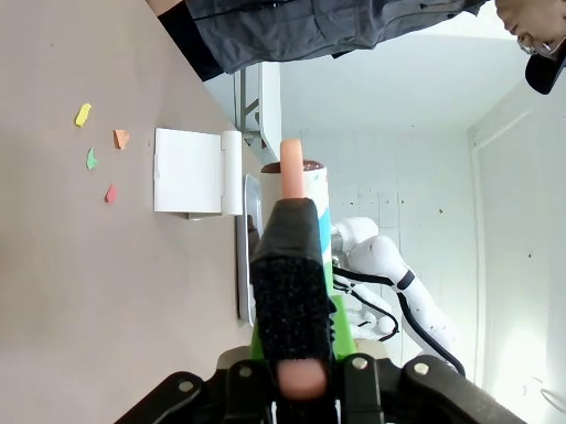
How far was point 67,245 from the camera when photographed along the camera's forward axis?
0.287 metres

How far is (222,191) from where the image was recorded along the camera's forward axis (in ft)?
1.632

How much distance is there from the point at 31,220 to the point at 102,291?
114 mm

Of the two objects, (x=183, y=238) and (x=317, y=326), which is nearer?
(x=317, y=326)

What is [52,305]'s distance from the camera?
26.0 cm

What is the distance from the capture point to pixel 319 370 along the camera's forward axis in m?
0.099

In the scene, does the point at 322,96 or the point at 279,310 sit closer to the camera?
the point at 279,310

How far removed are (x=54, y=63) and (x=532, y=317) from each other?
3.343 metres

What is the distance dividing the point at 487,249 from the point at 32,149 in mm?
4040

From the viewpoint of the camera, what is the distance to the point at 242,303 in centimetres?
89.1

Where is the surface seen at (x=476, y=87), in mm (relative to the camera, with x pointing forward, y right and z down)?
(3016, 1642, -1068)

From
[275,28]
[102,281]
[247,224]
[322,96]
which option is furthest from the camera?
[322,96]

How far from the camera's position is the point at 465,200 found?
3.901 meters

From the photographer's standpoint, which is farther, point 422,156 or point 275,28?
point 422,156

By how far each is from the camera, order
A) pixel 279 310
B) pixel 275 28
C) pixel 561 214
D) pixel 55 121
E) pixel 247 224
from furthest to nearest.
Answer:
pixel 561 214
pixel 247 224
pixel 275 28
pixel 55 121
pixel 279 310

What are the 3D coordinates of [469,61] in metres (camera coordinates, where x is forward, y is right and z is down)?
(2.678, 1.424, -1.162)

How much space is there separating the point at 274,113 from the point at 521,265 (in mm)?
2481

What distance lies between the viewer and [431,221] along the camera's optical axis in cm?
396.4

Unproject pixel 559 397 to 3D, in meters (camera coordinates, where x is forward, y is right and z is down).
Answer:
(2.094, 1.940, 1.278)

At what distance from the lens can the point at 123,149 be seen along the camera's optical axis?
0.386 metres

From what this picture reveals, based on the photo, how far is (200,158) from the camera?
490 millimetres

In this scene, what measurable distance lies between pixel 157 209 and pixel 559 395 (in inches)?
115.73

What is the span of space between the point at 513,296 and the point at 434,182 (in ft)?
4.929
